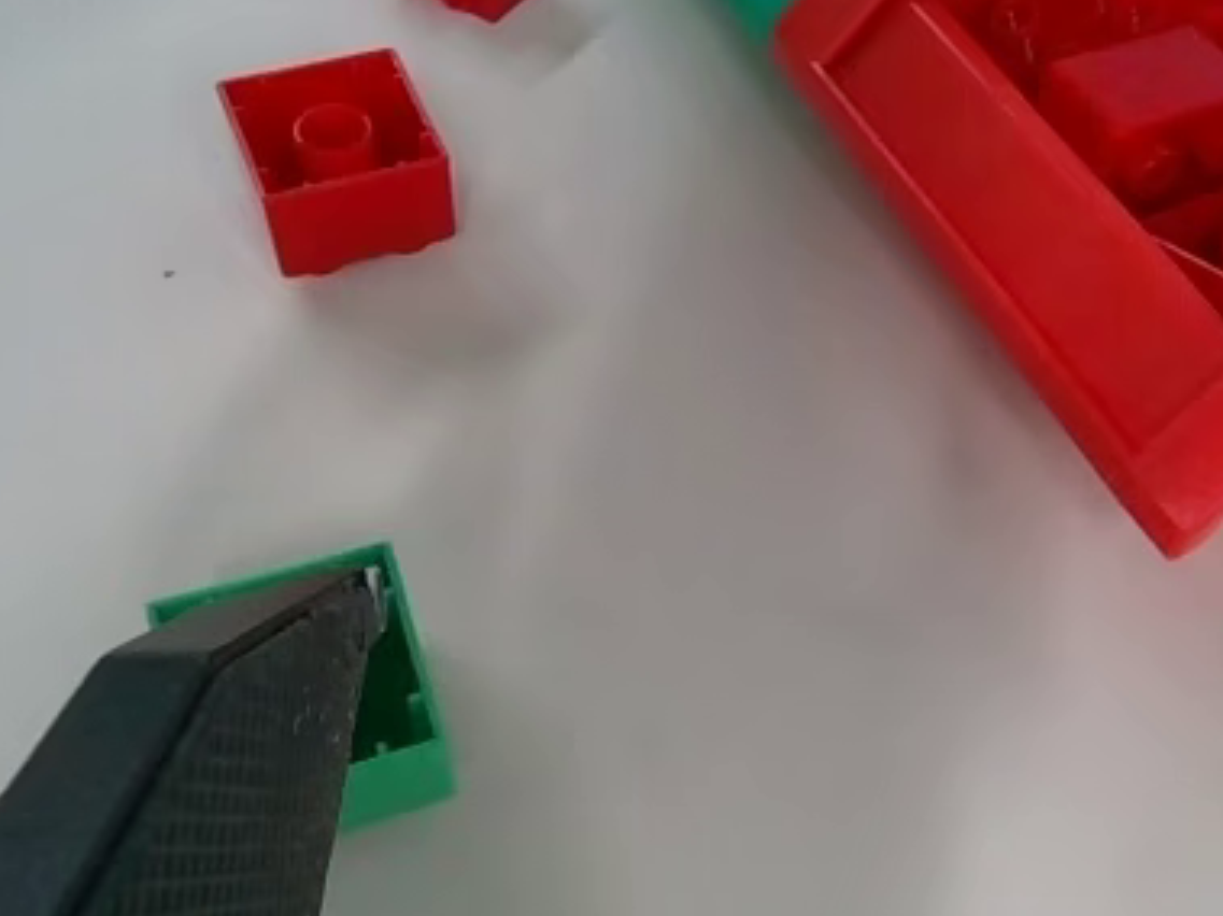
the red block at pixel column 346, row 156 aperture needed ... 3cm
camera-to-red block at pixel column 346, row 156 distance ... 22cm
